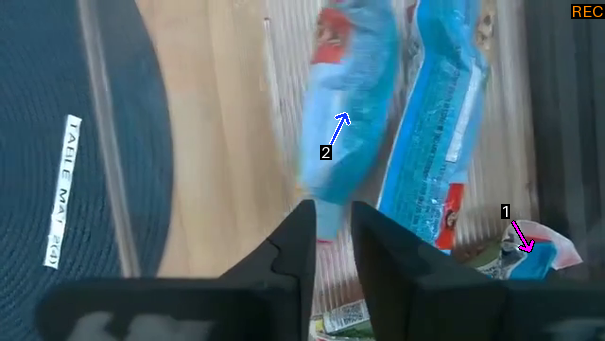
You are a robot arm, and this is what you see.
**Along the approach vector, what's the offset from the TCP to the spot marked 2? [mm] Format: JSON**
{"value_mm": 36}

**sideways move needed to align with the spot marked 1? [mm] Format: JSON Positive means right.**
{"right_mm": 85}

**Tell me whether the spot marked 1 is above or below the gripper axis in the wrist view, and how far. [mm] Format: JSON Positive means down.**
{"down_mm": 21}

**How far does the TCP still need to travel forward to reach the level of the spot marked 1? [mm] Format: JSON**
{"value_mm": 11}

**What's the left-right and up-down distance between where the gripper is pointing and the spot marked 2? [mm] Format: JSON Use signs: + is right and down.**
{"right_mm": 8, "down_mm": -32}

